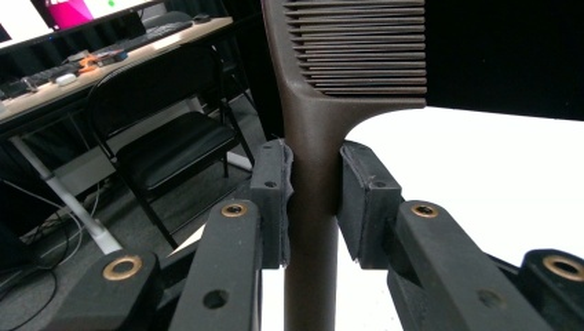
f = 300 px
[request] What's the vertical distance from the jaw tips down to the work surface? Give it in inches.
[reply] around 7.3 in
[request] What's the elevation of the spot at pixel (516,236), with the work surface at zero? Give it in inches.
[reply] around 0.0 in
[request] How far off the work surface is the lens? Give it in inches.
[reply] around 10.1 in
